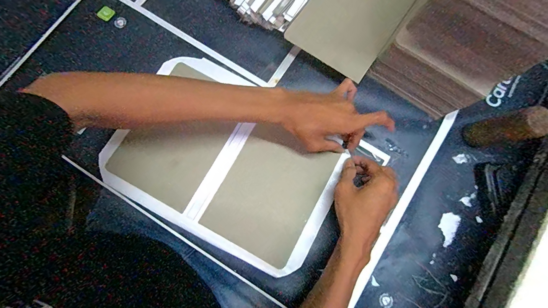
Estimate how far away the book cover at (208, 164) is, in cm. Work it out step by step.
Edge pixels: (115, 132), (312, 245)
Real size: about 36.3 cm
Apparent size = sqrt((312 - 115)^2 + (245 - 132)^2) = 227 px
Focal length: about 270 px
Distance = focal length * real size / apparent size = 270 * 36.3 / 227 = 43.2 cm
